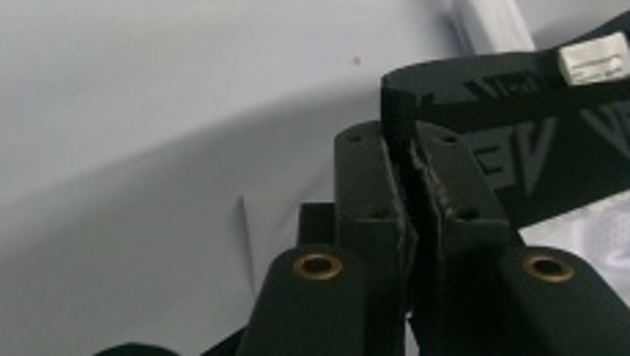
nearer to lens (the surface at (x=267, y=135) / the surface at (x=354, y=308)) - The surface at (x=354, y=308)
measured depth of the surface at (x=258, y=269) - 16.6 cm
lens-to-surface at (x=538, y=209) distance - 16.0 cm
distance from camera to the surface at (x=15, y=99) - 15.7 cm
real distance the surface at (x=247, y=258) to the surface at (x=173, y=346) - 3.0 cm
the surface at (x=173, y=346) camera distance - 14.8 cm
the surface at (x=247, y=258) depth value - 16.6 cm
